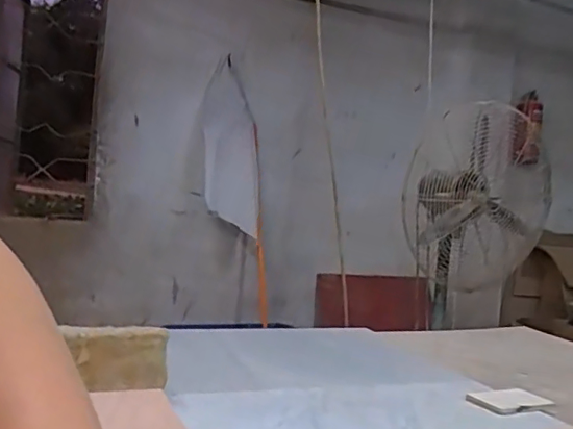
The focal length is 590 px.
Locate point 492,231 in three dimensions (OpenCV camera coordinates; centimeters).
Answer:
(61.4, 5.1, 175.1)

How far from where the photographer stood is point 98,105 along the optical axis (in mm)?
2659

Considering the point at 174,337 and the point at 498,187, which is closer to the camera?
the point at 174,337

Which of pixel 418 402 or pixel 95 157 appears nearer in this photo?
pixel 418 402

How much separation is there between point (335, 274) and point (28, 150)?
5.200ft

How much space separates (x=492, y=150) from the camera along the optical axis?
180.2 centimetres

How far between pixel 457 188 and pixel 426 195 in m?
0.101

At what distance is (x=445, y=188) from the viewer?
1763 mm

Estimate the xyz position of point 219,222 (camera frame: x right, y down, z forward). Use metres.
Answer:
(-0.340, 0.040, 2.961)

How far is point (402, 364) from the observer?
1156 millimetres

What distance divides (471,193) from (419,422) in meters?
1.024

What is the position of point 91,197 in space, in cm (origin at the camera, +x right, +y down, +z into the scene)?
(-91.4, -8.0, 273.1)

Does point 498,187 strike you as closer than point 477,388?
No

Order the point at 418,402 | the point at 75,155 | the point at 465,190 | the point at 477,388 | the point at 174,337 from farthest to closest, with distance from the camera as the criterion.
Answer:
the point at 75,155 > the point at 465,190 > the point at 174,337 > the point at 477,388 > the point at 418,402

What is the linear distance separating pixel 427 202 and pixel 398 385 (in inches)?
33.30

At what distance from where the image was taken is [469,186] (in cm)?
171.6

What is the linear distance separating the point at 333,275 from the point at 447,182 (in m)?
1.297

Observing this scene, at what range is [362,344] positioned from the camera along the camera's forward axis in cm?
130.3

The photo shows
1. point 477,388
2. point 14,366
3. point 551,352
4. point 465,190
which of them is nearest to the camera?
point 14,366

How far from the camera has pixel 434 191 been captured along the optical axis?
1.795 m

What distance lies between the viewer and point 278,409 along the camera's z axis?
2.722ft

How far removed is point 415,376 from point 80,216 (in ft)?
6.925

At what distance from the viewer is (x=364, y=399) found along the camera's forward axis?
0.903 m
